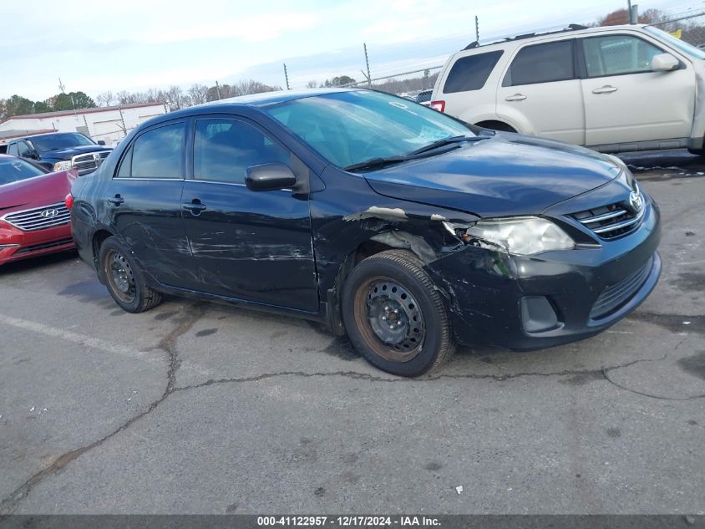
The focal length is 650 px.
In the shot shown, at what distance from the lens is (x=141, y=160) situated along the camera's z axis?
531 centimetres

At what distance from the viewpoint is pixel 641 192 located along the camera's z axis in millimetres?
3917

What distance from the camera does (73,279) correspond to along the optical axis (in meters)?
7.71

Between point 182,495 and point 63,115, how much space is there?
5789 cm

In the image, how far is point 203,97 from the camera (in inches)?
940

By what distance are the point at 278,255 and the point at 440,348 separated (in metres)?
1.25

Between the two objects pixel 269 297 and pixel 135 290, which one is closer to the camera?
pixel 269 297

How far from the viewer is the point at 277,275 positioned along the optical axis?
421 cm

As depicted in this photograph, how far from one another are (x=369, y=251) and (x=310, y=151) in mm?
733

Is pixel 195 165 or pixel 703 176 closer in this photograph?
pixel 195 165

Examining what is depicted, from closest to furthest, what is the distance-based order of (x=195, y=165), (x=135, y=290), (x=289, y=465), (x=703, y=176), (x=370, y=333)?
(x=289, y=465)
(x=370, y=333)
(x=195, y=165)
(x=135, y=290)
(x=703, y=176)

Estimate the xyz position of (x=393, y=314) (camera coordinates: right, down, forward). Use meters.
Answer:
(0.24, 0.29, 3.70)

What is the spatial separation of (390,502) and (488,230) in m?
1.40

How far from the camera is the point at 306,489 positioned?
9.54ft

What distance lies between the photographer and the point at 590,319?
3.32 m

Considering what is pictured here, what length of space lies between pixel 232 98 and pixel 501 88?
15.1 ft

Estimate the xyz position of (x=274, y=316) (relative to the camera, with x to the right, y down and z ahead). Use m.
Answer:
(-0.63, 0.42, 5.22)

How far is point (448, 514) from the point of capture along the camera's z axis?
8.53 feet

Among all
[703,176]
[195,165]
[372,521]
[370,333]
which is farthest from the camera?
[703,176]

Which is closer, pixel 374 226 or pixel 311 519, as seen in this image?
pixel 311 519

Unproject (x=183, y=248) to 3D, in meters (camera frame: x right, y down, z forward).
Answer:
(-1.26, -0.12, 4.83)

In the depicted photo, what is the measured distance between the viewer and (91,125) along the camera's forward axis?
166 ft

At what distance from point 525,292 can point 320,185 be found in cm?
139
